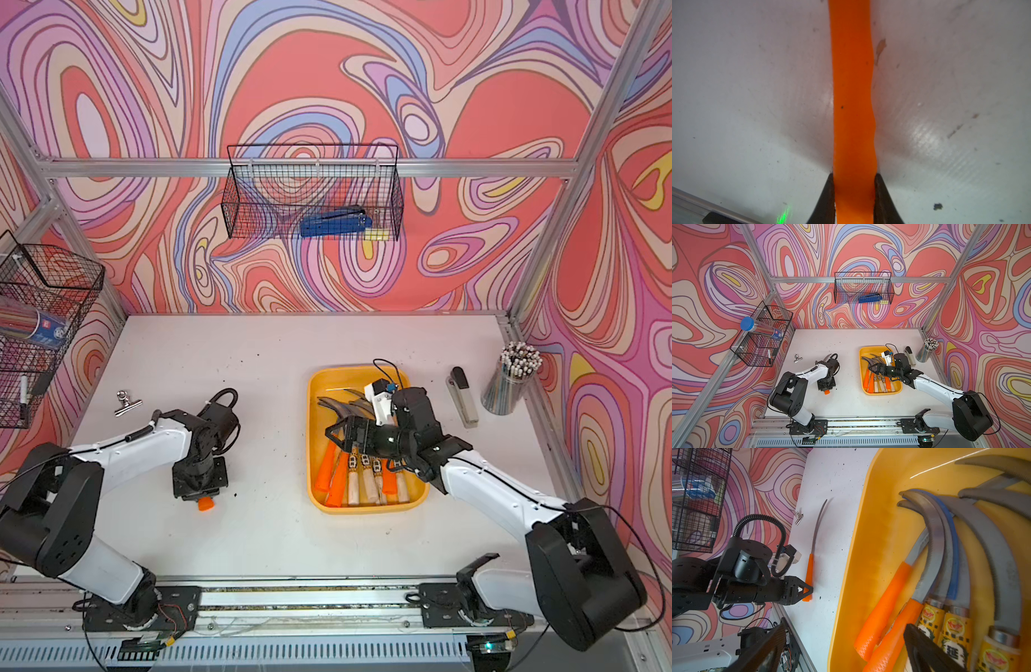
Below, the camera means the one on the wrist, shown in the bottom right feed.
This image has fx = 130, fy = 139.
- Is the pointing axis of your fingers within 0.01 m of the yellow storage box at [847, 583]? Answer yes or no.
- no
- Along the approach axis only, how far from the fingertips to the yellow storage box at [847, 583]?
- 3.5 in
